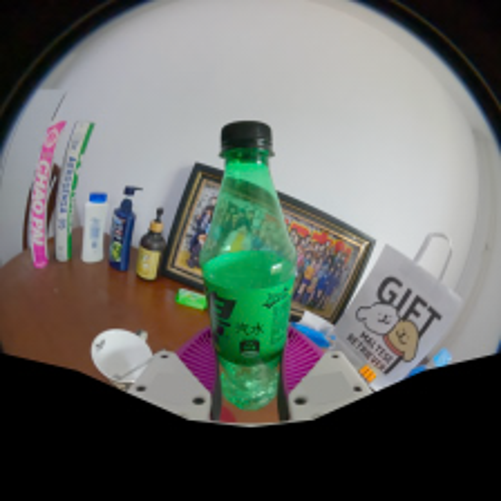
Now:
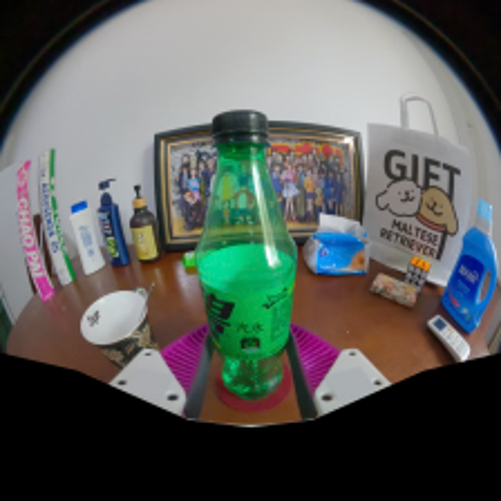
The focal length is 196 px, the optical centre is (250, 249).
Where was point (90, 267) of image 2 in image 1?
[89, 256]
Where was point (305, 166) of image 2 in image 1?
[313, 255]
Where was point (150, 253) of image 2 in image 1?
[149, 275]
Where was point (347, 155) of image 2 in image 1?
[355, 255]
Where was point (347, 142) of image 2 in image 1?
[360, 245]
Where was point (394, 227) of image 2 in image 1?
[362, 337]
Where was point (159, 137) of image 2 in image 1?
[199, 168]
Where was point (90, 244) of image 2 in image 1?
[96, 237]
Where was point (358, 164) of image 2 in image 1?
[360, 268]
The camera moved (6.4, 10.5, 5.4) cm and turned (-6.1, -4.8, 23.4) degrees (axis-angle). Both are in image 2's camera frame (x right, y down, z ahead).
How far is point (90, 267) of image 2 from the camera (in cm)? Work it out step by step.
Same point in image 1: (89, 256)
Lens distortion: too large to triangulate
Depth by eye ≈ 42.2 cm
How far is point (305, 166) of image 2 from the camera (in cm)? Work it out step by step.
Same point in image 1: (313, 255)
Lens distortion: too large to triangulate
Depth by eye ≈ 50.3 cm
